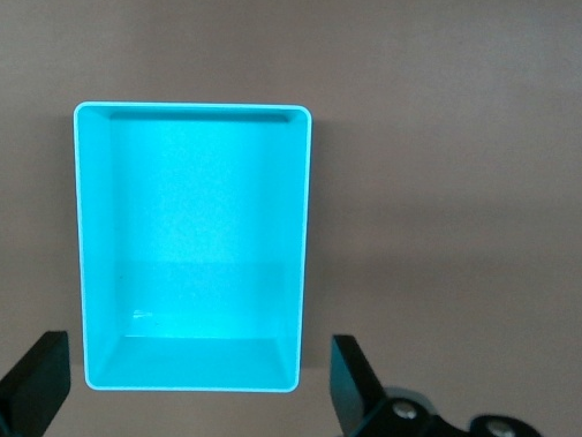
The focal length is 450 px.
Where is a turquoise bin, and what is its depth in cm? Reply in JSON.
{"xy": [193, 110], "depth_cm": 48.7}
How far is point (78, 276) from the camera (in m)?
0.578
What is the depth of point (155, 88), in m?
0.545
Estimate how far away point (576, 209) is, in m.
0.573
